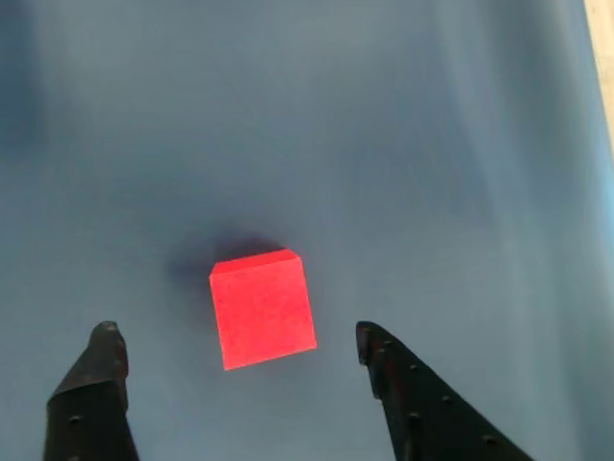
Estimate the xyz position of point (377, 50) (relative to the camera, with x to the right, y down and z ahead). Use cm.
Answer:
(3.5, -9.1, 17.3)

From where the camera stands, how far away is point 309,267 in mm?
175

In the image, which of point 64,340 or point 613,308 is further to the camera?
point 613,308

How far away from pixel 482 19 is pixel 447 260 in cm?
12.9

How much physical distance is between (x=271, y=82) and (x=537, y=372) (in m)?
0.208

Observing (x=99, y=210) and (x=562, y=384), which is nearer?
(x=99, y=210)

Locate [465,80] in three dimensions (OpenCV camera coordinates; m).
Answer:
(0.083, -0.079, 0.185)

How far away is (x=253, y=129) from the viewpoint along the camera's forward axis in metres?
0.163

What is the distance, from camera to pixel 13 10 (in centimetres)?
13.5

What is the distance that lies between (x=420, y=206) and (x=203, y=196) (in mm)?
108

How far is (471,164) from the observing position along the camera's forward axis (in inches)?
7.47

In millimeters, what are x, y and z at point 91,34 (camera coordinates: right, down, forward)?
(-94, -85, 143)

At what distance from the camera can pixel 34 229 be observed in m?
0.148

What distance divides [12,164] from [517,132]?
0.243 meters

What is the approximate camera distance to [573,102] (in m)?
0.198

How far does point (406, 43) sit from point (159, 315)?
17.8 centimetres

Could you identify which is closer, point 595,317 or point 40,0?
point 40,0

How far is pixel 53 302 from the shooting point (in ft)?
0.504

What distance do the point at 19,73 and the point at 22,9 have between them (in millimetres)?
28

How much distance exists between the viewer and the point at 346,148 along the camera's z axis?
0.175 m

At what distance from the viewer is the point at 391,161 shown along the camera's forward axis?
180 mm
